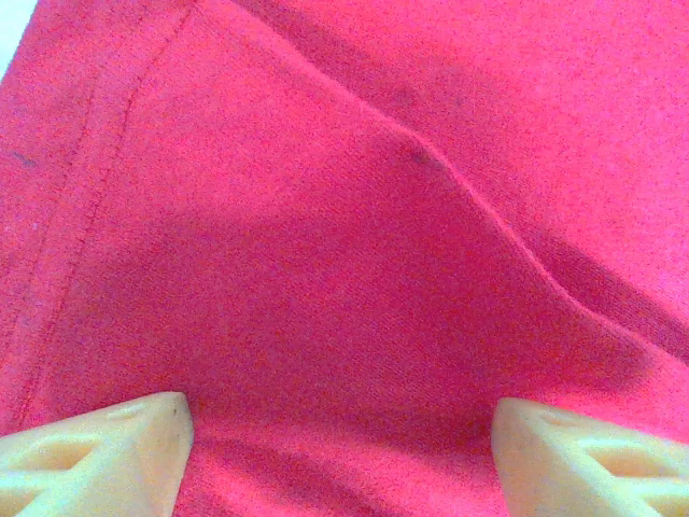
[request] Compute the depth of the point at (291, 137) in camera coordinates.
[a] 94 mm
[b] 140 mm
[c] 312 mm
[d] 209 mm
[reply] a
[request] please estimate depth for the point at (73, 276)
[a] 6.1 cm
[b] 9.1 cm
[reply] b
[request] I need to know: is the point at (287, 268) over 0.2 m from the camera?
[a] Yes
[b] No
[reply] b
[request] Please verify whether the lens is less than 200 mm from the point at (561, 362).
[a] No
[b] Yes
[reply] b
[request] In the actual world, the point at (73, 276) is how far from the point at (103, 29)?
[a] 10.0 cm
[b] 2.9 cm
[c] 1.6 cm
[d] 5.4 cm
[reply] d
